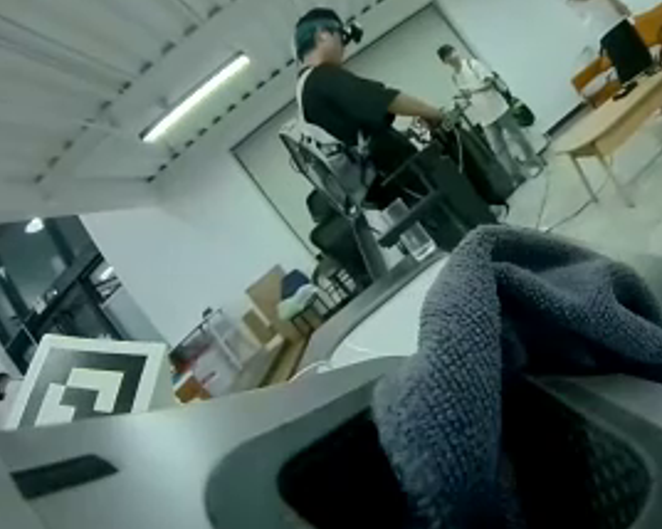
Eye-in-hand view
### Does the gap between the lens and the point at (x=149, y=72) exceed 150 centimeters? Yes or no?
Yes

